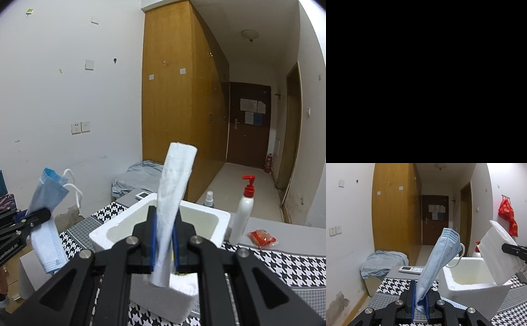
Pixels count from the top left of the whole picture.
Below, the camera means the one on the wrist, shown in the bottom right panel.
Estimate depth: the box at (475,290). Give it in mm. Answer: 162 millimetres
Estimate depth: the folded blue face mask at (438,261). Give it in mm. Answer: 97 millimetres
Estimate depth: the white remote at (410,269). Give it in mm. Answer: 538 millimetres
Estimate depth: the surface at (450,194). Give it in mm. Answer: 3590 millimetres
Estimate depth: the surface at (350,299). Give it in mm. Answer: 787 millimetres
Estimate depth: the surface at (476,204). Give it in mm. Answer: 1751 millimetres
